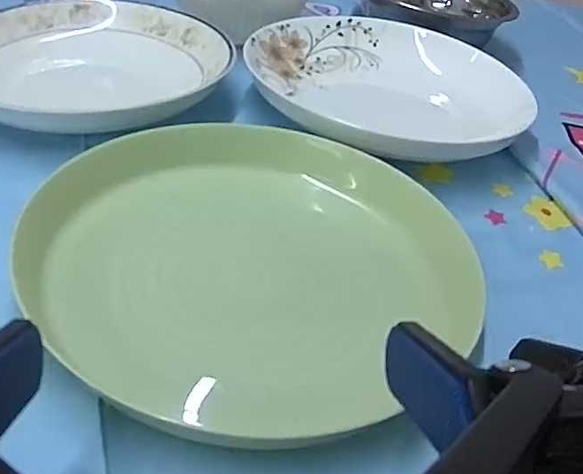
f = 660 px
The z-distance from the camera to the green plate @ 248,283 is 26.0 centimeters.
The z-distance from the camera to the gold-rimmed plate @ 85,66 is 39.9 centimeters.
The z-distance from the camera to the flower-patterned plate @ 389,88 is 43.3 centimeters.
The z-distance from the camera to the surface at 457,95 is 42.6 centimeters.
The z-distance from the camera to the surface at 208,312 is 24.5 centimeters.
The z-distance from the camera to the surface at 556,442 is 9.6 centimeters.
